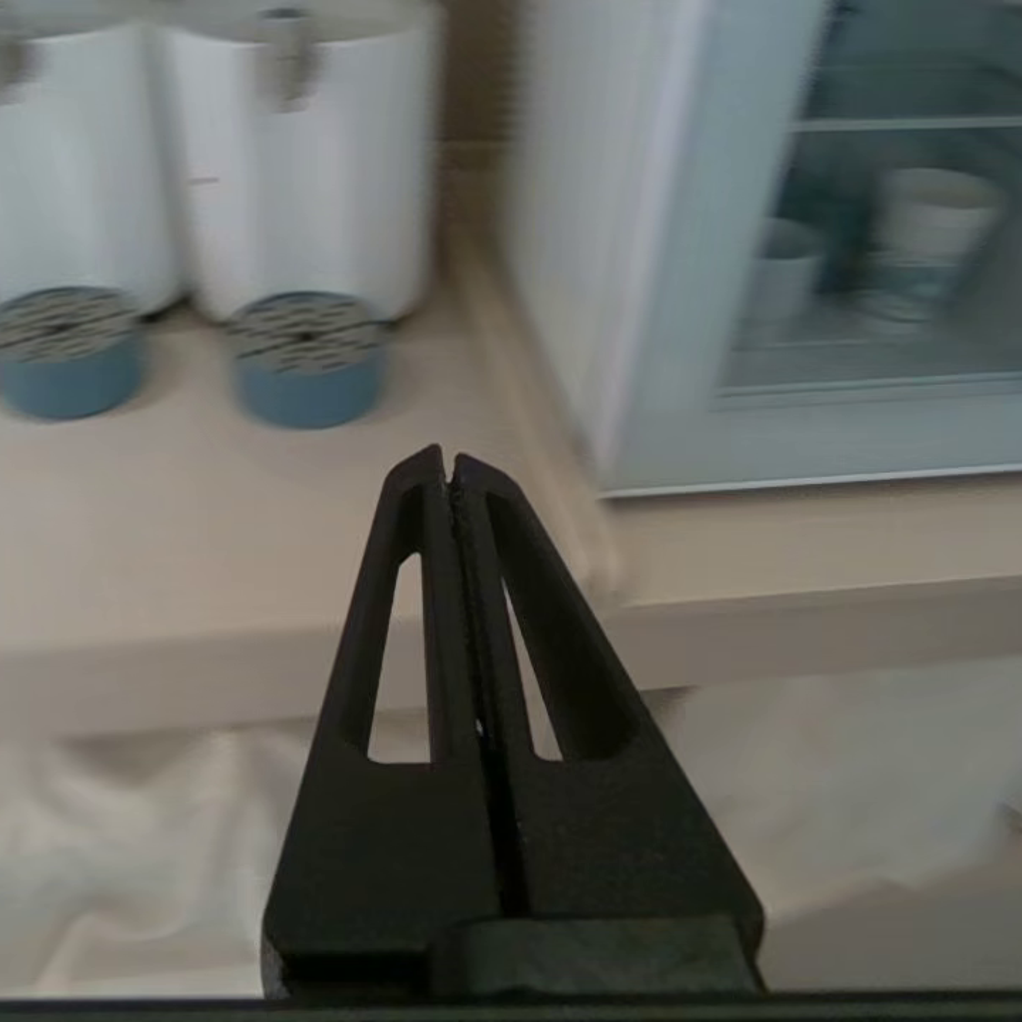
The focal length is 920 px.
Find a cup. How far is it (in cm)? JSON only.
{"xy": [938, 203], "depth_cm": 64.0}
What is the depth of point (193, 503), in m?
0.626
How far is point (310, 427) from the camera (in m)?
0.690
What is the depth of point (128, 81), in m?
0.681
